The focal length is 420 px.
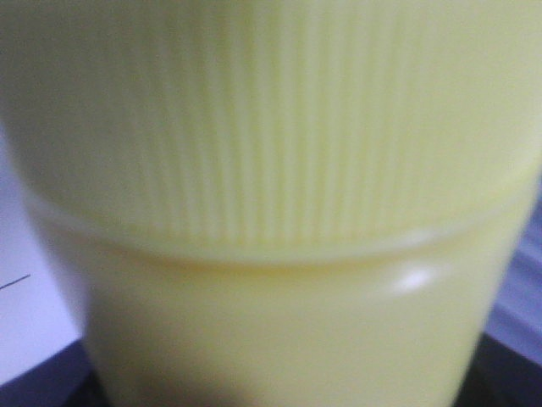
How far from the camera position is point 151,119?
0.290ft

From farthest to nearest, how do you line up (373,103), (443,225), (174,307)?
(443,225) → (373,103) → (174,307)

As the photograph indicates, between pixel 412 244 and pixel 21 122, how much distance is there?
0.620ft

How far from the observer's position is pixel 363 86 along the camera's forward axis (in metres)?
0.139

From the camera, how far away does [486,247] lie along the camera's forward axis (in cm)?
24.2

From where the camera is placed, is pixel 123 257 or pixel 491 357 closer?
pixel 491 357

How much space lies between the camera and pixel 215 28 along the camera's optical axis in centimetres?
7.9

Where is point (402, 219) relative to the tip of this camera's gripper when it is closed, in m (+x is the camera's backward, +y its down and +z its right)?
(-0.114, -0.018, 0.071)

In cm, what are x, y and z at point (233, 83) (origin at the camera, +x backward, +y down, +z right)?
(-13.0, -3.4, -1.1)

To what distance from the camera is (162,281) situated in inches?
2.90

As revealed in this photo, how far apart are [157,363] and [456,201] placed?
200mm

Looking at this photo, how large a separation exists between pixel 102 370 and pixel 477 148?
0.600 ft

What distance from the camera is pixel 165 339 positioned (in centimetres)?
7.5

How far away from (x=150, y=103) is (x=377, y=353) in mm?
96

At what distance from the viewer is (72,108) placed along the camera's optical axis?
0.304 feet

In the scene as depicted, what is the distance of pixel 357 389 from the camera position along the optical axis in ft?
0.233

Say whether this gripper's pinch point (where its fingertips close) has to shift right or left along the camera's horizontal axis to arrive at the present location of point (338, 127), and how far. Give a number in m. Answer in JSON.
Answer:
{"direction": "right", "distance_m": 0.018}

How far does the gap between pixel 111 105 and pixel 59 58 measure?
0.043 feet

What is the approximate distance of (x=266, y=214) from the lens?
0.092 m

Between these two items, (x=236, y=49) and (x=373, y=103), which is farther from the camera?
(x=373, y=103)

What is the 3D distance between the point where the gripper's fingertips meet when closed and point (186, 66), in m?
0.080

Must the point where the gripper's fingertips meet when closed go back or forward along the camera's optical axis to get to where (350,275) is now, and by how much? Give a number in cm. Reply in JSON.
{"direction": "back", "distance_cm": 2.3}

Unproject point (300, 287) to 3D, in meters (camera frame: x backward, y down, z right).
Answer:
(-0.084, 0.019, 0.006)

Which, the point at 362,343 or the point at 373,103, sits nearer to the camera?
the point at 362,343

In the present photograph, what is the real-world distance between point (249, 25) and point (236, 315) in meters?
0.052

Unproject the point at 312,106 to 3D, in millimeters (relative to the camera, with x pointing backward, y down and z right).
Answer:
(-124, -26, 13)

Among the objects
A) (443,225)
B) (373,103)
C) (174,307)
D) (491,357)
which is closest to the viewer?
(491,357)
